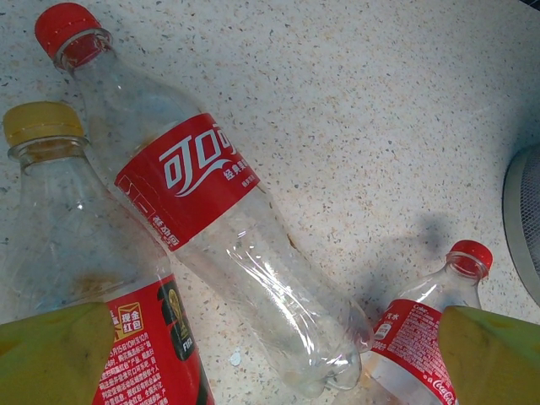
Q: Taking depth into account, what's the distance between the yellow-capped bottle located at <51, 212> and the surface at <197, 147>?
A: ~68 mm
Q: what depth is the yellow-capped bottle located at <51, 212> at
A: ~139 mm
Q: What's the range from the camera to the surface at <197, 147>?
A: ~154 mm
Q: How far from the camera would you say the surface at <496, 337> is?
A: ~70 mm
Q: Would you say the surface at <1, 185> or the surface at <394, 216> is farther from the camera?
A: the surface at <394, 216>
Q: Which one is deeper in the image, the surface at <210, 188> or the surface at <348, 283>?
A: the surface at <348, 283>
